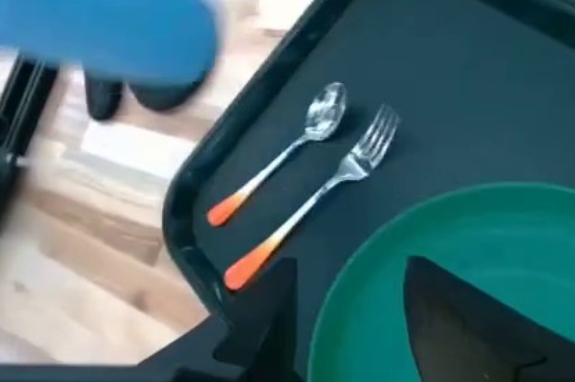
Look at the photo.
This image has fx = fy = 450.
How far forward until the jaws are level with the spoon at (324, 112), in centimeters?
28
